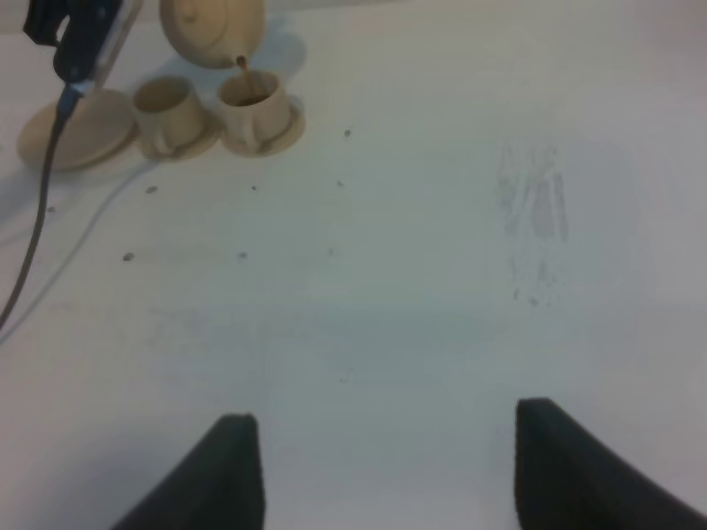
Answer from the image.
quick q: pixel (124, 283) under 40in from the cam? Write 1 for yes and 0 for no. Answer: 1
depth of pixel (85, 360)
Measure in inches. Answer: 16.6in
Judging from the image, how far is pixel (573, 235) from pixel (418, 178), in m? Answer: 0.119m
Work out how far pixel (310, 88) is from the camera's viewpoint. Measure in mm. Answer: 583mm
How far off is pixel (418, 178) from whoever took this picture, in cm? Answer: 49.7cm
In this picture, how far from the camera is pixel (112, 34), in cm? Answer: 42.9cm
